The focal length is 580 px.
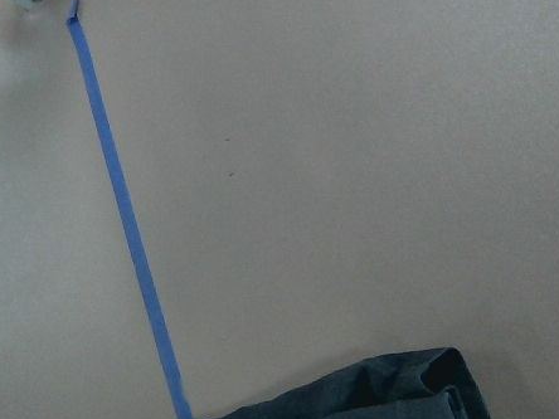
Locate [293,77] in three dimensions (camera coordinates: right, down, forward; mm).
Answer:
(8, -73, 323)

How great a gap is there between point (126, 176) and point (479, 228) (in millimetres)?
210

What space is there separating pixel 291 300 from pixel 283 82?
120 millimetres

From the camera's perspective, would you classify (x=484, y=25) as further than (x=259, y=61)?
No

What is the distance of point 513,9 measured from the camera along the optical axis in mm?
279

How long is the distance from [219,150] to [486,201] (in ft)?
0.488

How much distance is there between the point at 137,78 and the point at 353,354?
8.53 inches

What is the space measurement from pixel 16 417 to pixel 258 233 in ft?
0.662

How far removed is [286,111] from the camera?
0.321 meters

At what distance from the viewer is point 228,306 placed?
1.034 ft

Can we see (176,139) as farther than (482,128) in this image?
Yes

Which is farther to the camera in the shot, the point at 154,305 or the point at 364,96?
the point at 154,305

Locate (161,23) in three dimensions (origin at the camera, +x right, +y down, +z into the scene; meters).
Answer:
(-0.074, -0.118, 0.369)

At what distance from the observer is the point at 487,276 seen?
0.262m

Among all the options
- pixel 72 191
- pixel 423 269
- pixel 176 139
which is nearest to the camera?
pixel 423 269

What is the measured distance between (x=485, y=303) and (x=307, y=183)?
107 mm

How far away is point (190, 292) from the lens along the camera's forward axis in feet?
1.072

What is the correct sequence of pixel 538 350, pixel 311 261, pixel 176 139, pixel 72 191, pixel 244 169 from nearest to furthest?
pixel 538 350 → pixel 311 261 → pixel 244 169 → pixel 176 139 → pixel 72 191

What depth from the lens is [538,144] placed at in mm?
264

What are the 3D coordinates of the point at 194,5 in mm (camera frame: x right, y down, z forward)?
(-52, -126, 360)

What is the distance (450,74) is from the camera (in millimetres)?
287

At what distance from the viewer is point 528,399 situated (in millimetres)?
247

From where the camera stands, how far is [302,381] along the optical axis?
0.951 ft
